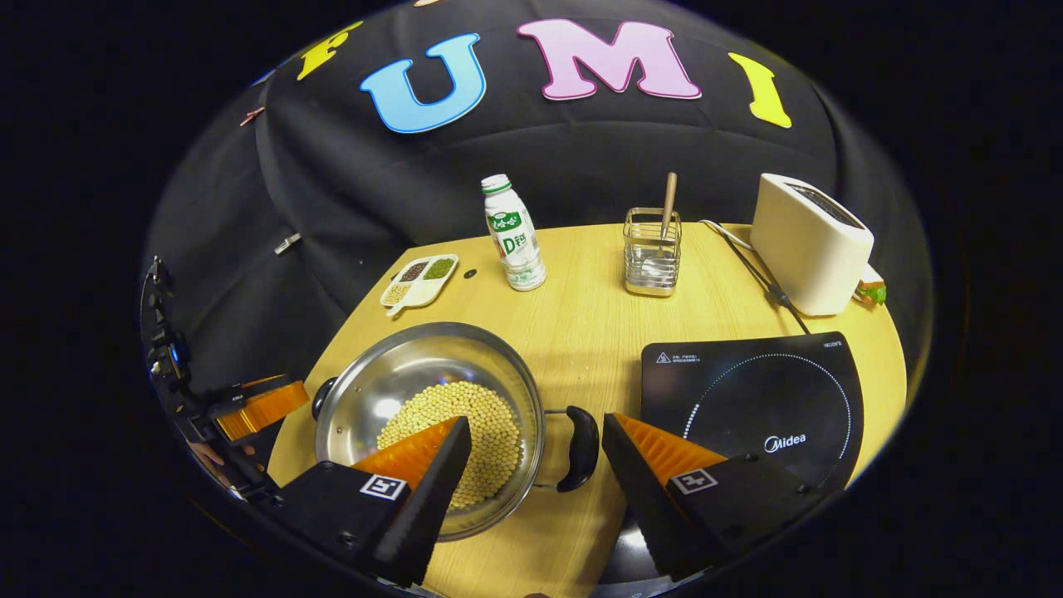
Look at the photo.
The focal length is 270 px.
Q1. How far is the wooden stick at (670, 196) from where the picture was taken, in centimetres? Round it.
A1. About 33 cm

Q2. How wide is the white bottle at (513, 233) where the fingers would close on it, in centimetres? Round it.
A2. About 6 cm

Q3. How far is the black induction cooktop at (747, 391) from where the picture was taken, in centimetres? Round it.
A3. About 17 cm

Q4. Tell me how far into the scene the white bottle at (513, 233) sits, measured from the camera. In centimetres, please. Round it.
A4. About 36 cm

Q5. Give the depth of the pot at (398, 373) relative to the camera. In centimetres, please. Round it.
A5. About 30 cm

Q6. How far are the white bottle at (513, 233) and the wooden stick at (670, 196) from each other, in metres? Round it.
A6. About 0.25 m

